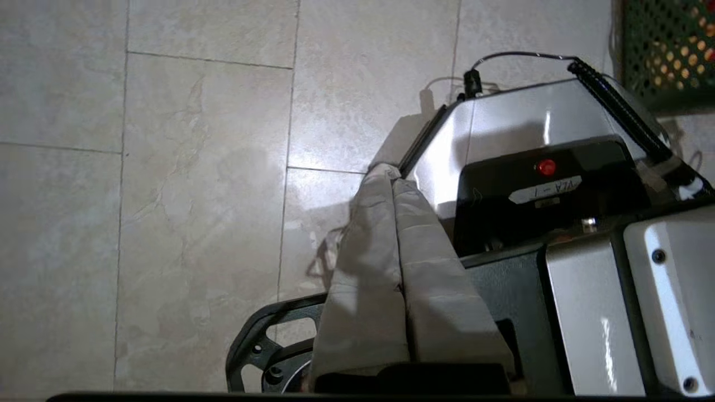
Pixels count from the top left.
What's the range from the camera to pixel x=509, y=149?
0.562 m.
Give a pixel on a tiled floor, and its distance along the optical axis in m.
x=168, y=195, 0.794 m
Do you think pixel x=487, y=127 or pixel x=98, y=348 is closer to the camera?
Pixel x=487, y=127.
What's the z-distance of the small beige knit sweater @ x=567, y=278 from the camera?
Not in this picture.
